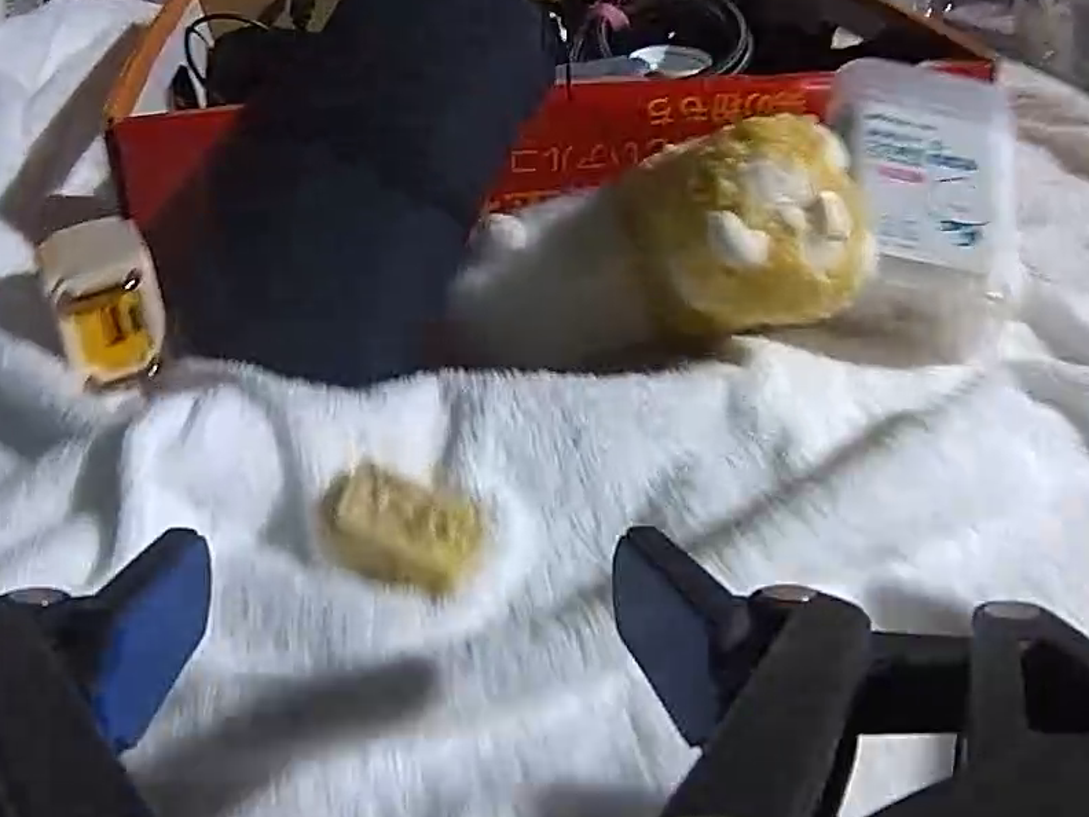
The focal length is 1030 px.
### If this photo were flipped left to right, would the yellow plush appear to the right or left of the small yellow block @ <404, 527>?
left

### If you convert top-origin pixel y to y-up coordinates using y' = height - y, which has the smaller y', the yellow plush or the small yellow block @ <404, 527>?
the small yellow block

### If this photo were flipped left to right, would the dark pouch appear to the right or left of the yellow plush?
right

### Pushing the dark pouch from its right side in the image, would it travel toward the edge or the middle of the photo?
the edge

